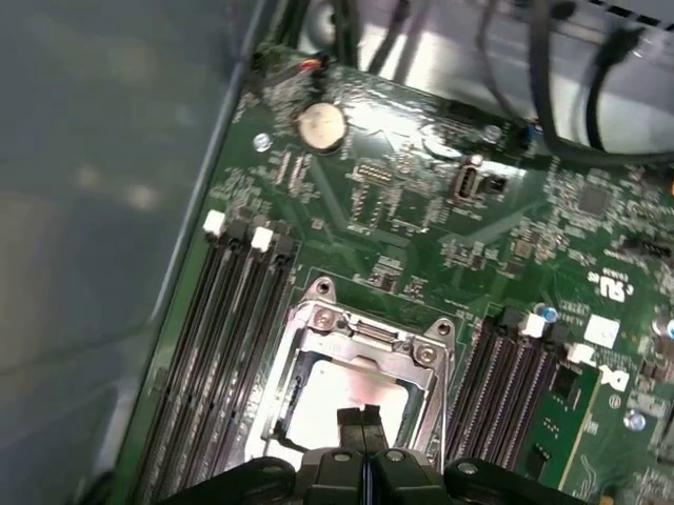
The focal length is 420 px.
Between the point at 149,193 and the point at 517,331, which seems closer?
the point at 149,193

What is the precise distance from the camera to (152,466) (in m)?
0.186

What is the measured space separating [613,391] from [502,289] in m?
0.067

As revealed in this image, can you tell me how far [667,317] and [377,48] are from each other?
0.178 metres

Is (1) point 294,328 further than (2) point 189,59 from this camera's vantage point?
Yes

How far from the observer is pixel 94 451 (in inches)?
6.80

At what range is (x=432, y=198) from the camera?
18.4 centimetres

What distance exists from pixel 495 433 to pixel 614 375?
0.194 feet

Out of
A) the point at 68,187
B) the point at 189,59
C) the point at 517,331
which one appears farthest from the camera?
the point at 517,331

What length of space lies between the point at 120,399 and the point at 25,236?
0.355 ft

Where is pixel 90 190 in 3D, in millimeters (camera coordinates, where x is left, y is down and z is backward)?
(65, -18, -111)

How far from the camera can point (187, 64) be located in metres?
0.138

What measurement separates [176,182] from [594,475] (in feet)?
0.711

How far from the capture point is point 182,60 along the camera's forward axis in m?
0.134

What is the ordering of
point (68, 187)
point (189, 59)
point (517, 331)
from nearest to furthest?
point (68, 187) → point (189, 59) → point (517, 331)

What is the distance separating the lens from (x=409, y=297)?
0.604ft

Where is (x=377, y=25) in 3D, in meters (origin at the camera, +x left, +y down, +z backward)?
(-0.021, -0.111, -0.200)

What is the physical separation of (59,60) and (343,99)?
11.9 cm

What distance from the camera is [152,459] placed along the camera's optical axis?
7.33 inches

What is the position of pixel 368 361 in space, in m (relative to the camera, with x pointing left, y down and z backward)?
(-0.014, 0.045, -0.178)

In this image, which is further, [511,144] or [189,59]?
[511,144]

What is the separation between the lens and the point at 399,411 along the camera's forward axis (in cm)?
17.6

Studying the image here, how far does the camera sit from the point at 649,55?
193 millimetres
